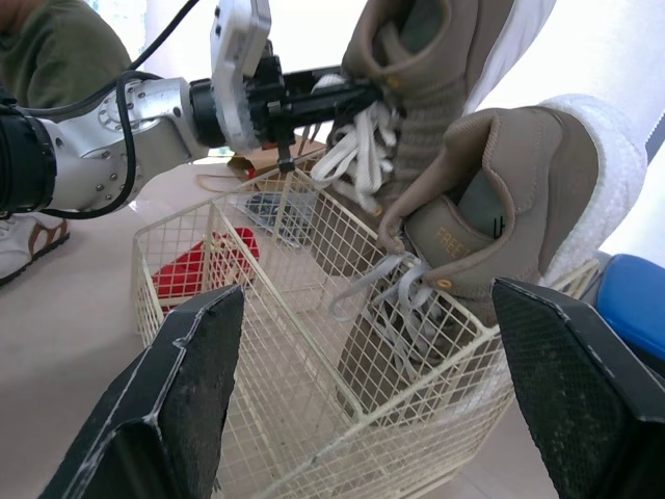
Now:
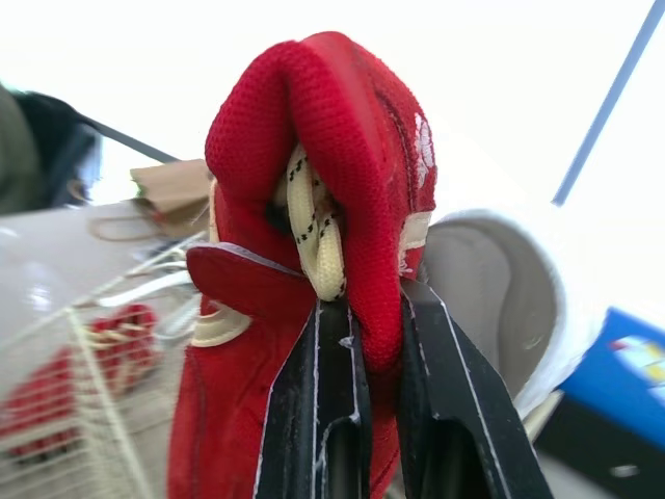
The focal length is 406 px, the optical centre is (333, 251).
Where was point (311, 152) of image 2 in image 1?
moved
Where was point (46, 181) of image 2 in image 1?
hidden
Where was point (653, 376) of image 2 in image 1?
out of view
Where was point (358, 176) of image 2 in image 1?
moved
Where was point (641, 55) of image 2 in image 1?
out of view
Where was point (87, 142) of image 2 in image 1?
hidden
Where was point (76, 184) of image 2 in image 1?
hidden
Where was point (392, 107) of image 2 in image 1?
moved
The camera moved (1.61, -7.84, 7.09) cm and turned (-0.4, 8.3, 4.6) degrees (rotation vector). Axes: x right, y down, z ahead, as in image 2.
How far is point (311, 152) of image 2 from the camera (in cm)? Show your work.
Match in image 1: it moved, so can't triangulate
Depth by eye ≈ 6.9 cm
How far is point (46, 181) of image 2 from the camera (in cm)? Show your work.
Match in image 1: hidden, so can't triangulate
Depth by eye ≈ 89.6 cm
